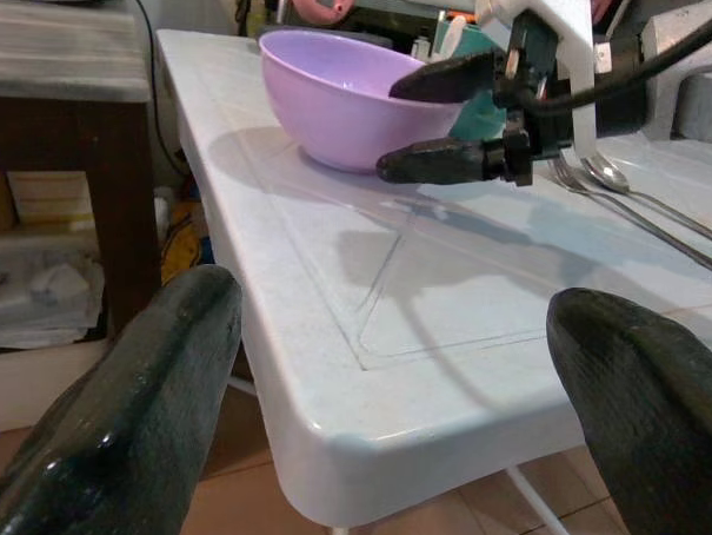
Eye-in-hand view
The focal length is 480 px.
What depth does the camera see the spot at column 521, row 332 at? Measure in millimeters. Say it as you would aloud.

two hundred eight millimetres

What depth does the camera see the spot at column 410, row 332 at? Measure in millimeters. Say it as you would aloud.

one hundred ninety-five millimetres

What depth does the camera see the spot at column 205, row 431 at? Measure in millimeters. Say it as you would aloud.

eighty-two millimetres

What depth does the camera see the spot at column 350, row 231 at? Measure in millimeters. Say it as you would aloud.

two hundred fifty-eight millimetres

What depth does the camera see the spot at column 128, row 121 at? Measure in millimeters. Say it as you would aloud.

four hundred fifty-six millimetres

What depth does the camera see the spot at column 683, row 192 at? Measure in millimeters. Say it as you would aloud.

four hundred twenty-seven millimetres

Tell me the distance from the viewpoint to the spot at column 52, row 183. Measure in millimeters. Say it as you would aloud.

nine hundred twenty-nine millimetres

